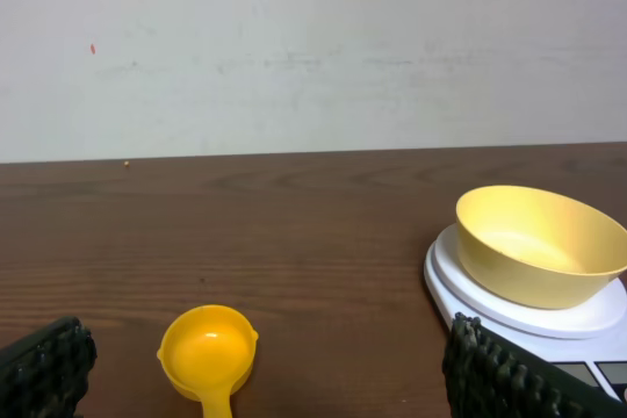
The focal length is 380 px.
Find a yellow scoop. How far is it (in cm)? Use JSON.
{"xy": [208, 343], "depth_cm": 28.3}
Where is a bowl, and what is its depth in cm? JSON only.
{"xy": [543, 249], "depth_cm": 32.3}
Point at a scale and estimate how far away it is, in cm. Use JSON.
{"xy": [583, 337], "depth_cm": 26.5}
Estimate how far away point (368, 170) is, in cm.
55.7
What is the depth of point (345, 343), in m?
0.296
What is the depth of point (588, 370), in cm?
24.8
